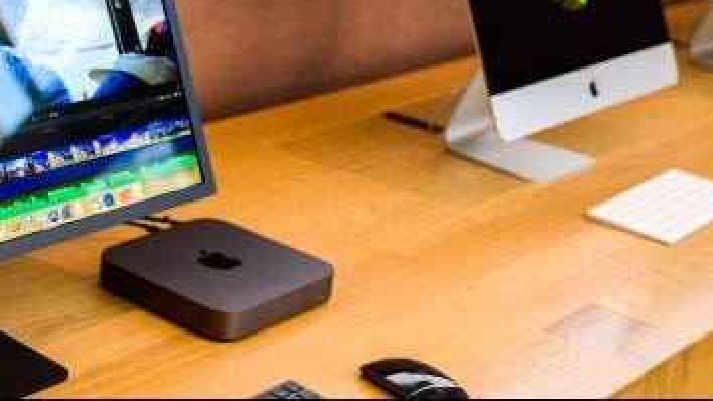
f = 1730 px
please estimate depth for the monitor stand at (x=500, y=152)
(Unit: m)
Answer:
The depth is 2.28 meters.
Answer this for the image: pixel (x=59, y=190) closer to the camera than the white keyboard at (x=669, y=206)? Write 1 for yes and 0 for no.
Answer:
1
From the monitor stand at (x=500, y=152), how far is the white keyboard at (x=669, y=206) in m?
Answer:
Just about 0.25 meters.
What's the distance to pixel (x=639, y=305) from the camera position in m?
Answer:
Depth: 1.86 meters.
In three-dimensional space, how far apart are pixel (x=59, y=190) and pixel (x=639, y=305) in m?
Answer:
About 0.65 meters.
